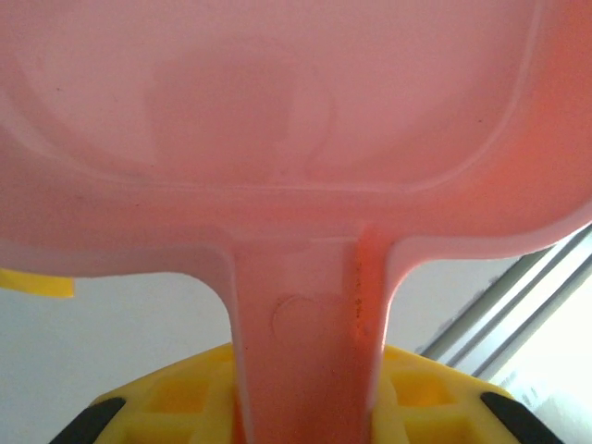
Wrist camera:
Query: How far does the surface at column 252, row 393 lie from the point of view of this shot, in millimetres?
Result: 64
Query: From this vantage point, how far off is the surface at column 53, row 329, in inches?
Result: 9.3
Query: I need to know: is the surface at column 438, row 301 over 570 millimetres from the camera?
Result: no
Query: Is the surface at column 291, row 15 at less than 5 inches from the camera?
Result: yes
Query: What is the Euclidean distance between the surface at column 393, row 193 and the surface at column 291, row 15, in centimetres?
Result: 4.5
